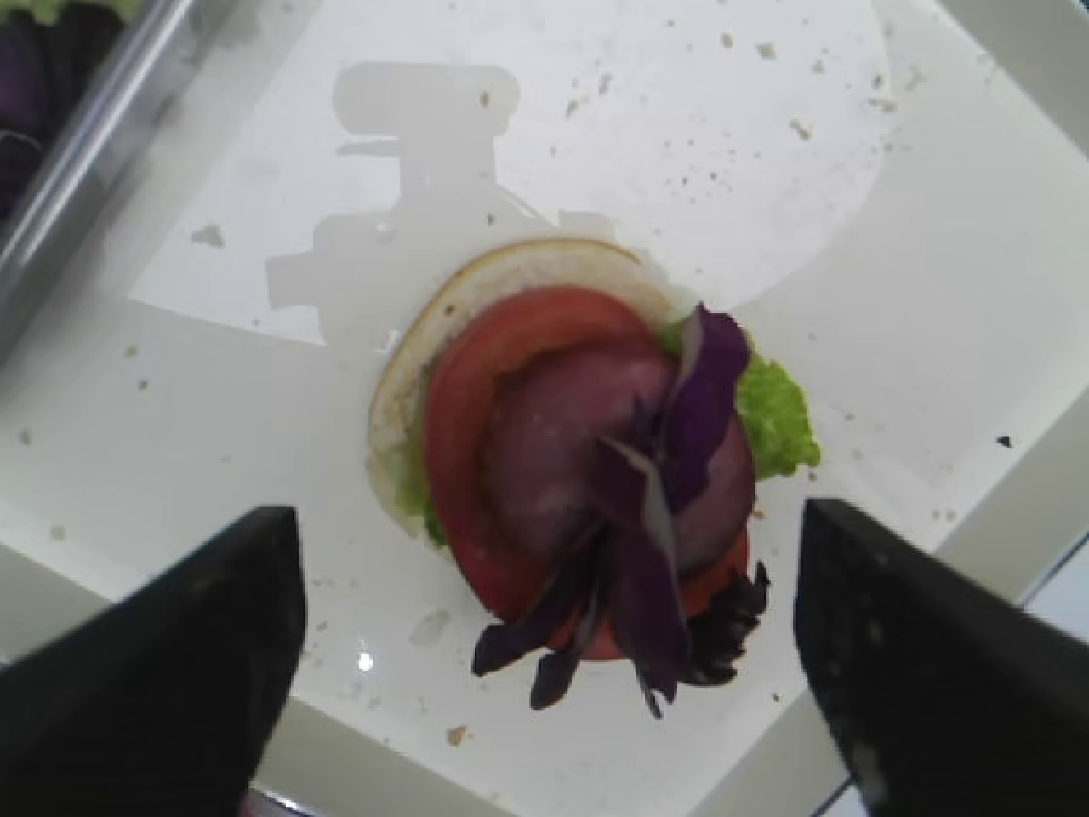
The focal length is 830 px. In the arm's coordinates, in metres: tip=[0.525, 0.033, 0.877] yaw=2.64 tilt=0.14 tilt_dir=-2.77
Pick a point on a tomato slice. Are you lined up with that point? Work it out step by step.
Tomato slice: at (550, 319)
Going straight down, the gripper lands at: (528, 443)
Gap right in the image ≈ 0.006 m
Gap up in the image ≈ 0.023 m
Image right, in the arm's axes = (cos(yaw), sin(yaw)) = (cos(2.64), sin(2.64)) = (-0.877, 0.481)
Image up, in the arm's axes = (-sin(yaw), cos(yaw)) = (-0.481, -0.877)
Move = gap right · image right + gap up · image up = 0.006 · (-0.877, 0.481) + 0.023 · (-0.481, -0.877) = (-0.016, -0.017) m
Goal = tip + move = (0.525, 0.033) + (-0.016, -0.017) = (0.509, 0.016) m
Length of the move = √((-0.016)² + (-0.017)²) = 0.023 m
Lined up (within 0.02 m)? 0.023 ≥ 0.02, so no
